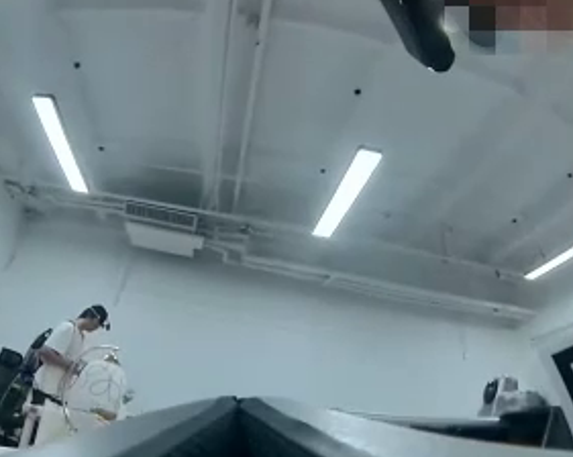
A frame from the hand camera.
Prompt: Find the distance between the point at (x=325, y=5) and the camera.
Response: The point at (x=325, y=5) sits about 2.023 metres away.

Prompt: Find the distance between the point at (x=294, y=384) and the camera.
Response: The point at (x=294, y=384) sits about 3.456 metres away.

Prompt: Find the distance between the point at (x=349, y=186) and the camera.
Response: The point at (x=349, y=186) sits about 2.495 metres away.

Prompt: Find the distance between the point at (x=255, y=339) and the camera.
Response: The point at (x=255, y=339) sits about 3.609 metres away.

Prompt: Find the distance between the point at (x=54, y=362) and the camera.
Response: The point at (x=54, y=362) sits about 1.939 metres away.

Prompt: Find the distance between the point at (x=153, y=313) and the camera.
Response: The point at (x=153, y=313) sits about 3.446 metres away.

